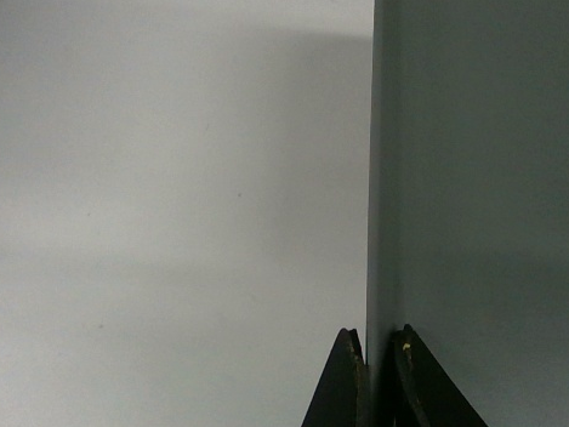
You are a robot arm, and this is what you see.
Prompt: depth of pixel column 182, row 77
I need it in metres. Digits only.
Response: 0.276

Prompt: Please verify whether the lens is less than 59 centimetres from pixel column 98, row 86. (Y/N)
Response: Y

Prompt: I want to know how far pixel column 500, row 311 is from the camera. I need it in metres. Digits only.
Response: 0.103

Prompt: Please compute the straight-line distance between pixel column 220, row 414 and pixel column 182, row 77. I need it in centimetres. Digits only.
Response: 17.7

